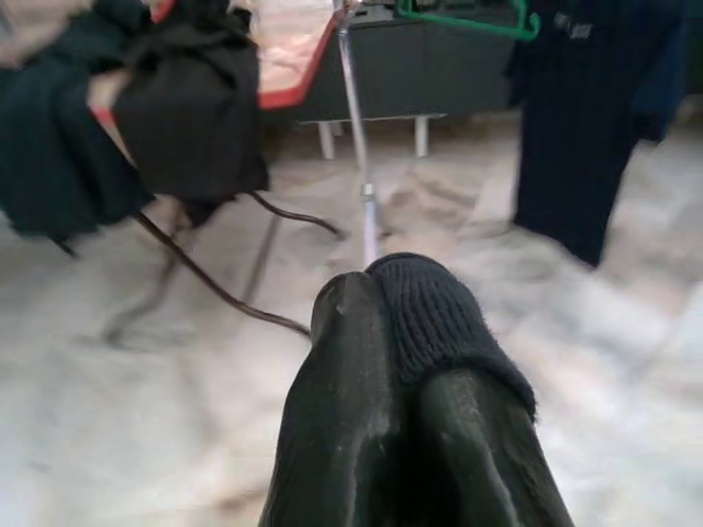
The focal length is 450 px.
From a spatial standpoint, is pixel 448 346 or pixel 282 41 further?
pixel 282 41

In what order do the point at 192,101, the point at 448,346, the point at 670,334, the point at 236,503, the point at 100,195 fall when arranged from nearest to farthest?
the point at 448,346 → the point at 192,101 → the point at 100,195 → the point at 236,503 → the point at 670,334

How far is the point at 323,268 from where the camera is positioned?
4.461 ft

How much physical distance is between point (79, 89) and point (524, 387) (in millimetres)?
671

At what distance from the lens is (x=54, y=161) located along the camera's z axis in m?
0.57

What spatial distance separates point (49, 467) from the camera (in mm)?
939

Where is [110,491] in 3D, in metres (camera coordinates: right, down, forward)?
(-0.484, 0.450, 0.887)

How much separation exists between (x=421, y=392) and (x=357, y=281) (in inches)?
1.06

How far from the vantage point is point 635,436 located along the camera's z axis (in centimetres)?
88.0

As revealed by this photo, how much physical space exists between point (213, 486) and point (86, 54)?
781 millimetres

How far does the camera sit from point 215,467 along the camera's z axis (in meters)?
0.90

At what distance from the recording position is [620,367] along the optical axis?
99.0cm

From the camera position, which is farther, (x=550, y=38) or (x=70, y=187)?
(x=550, y=38)

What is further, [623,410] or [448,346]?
[623,410]

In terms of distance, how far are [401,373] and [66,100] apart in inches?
25.38

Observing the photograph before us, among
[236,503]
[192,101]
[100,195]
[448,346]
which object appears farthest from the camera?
[236,503]

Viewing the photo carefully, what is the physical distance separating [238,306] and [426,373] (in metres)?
1.04

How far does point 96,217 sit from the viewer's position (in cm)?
61.7

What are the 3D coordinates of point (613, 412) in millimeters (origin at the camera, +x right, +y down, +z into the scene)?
(531, 304, 917)

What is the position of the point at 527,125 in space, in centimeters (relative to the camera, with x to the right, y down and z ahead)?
(40.7, -32.6, 105.2)

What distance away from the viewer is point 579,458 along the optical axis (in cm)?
86.2

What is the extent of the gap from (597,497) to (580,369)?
272 millimetres

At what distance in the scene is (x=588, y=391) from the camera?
0.96 m
